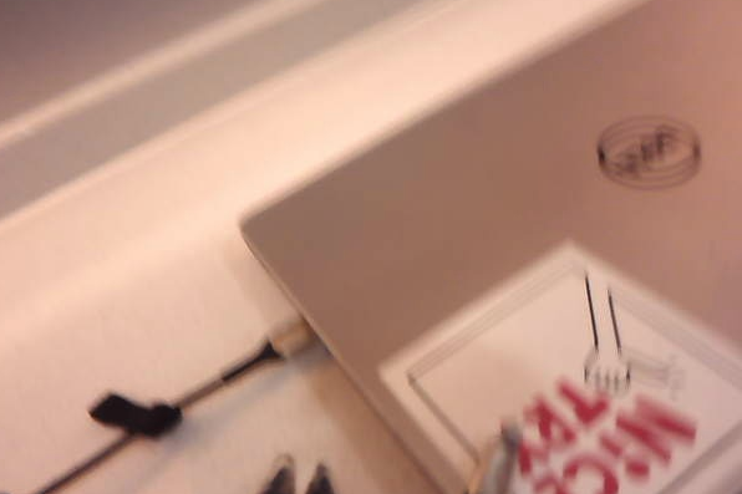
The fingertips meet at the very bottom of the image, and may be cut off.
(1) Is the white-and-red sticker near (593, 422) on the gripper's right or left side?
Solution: I'd say right.
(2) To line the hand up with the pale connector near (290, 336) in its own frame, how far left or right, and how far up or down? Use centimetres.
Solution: It's 1.8 centimetres to the left and 6.2 centimetres down.
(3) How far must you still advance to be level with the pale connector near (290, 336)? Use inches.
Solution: Approx. 4.9 inches.
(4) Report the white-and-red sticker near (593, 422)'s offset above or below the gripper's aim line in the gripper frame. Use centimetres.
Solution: Move 4.4 centimetres down.
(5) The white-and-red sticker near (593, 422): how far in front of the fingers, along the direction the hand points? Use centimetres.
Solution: It's 6.0 centimetres.
